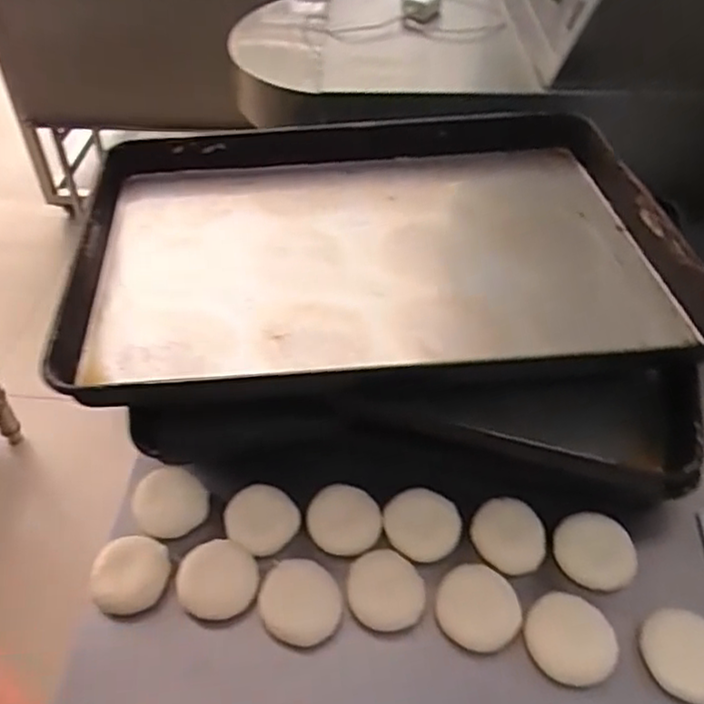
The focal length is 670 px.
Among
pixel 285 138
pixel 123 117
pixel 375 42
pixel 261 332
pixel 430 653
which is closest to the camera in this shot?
pixel 430 653

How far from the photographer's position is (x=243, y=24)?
3.597ft

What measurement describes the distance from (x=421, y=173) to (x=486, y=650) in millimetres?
530

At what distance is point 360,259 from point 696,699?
46.9cm

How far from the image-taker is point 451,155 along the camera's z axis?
850 mm

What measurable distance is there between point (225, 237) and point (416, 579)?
1.345 feet

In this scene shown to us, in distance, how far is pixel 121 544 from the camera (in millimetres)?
621

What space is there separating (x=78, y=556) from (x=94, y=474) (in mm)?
223

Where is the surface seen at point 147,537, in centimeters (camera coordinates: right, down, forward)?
(-19.1, 17.2, 63.0)

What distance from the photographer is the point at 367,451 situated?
667 millimetres

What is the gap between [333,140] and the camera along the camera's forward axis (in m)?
0.82

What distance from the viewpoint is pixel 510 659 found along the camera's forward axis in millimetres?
579

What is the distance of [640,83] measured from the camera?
0.90 metres

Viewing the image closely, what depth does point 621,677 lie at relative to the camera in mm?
577

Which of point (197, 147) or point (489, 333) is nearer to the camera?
point (489, 333)

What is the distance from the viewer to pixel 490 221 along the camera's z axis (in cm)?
77.1

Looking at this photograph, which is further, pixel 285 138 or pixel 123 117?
pixel 123 117

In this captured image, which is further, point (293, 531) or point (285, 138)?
point (285, 138)

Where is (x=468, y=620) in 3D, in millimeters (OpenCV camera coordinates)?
(96, 223, 590)

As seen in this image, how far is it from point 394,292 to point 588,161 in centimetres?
30.6

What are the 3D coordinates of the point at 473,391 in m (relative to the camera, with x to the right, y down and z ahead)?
(0.110, 0.035, 0.627)

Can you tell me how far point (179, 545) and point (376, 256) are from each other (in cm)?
34.9

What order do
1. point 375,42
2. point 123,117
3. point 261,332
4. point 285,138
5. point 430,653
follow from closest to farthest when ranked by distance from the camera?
point 430,653 < point 261,332 < point 285,138 < point 375,42 < point 123,117
